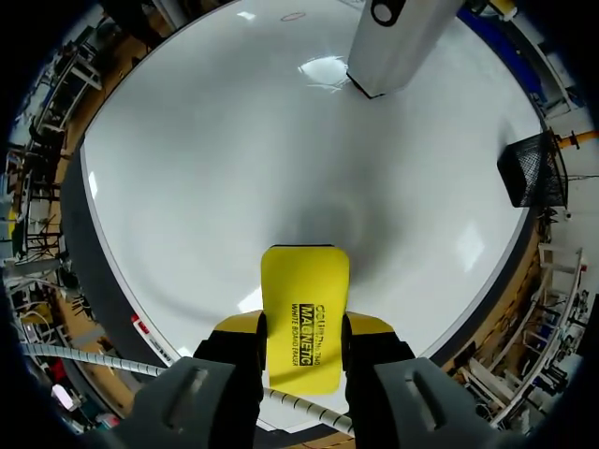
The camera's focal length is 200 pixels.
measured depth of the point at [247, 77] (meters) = 0.15
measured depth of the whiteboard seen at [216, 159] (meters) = 0.15
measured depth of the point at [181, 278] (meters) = 0.15
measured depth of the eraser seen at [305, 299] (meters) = 0.11
